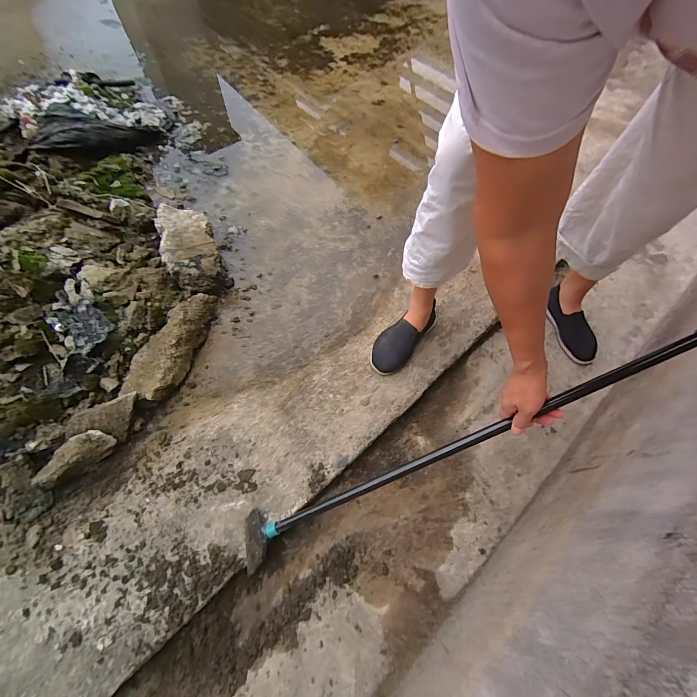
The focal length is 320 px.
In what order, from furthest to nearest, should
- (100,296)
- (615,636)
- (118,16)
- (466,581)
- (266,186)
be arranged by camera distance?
(118,16)
(266,186)
(100,296)
(466,581)
(615,636)

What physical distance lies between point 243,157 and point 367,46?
110.2 cm

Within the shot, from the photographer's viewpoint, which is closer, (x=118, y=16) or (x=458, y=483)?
(x=458, y=483)

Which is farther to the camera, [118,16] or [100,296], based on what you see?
[118,16]

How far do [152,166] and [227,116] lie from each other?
0.41 meters

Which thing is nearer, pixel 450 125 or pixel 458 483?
pixel 450 125

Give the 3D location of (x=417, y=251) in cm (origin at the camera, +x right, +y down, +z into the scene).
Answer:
(13.1, -18.5, 60.0)

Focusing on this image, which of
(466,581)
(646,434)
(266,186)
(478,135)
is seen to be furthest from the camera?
(266,186)

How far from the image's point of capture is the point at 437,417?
0.81 m

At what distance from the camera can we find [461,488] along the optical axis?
2.413 ft

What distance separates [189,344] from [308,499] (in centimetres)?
45.7

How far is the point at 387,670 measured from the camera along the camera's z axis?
0.58 meters

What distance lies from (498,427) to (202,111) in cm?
156.5

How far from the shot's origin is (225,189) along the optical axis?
1.08m

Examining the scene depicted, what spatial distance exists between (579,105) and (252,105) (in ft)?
5.05

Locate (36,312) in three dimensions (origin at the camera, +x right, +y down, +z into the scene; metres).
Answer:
(-0.692, -0.079, 0.701)

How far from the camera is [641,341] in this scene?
2.952 ft

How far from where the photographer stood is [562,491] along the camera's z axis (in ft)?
2.12

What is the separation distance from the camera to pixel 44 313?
2.322ft

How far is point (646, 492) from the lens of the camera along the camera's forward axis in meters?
0.47

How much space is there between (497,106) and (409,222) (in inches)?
34.75

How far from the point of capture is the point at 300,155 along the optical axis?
3.907 ft

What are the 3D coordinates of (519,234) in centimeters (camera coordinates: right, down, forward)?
(17.0, -11.3, 31.5)
